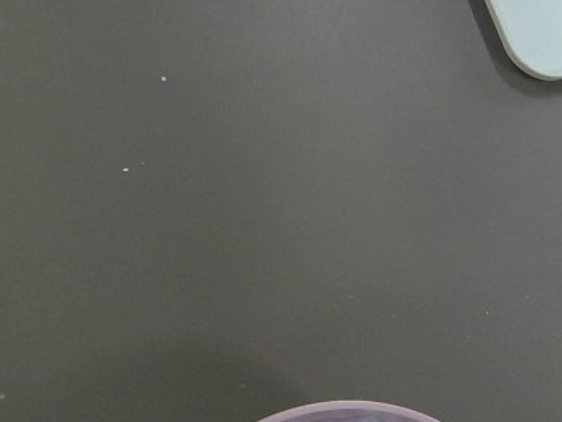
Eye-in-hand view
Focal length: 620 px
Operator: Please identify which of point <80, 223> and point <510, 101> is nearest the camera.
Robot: point <80, 223>
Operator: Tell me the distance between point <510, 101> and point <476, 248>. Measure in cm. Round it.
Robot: 12 cm
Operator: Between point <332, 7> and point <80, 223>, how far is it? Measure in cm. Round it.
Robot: 22 cm
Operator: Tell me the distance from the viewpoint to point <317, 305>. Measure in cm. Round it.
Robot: 37 cm
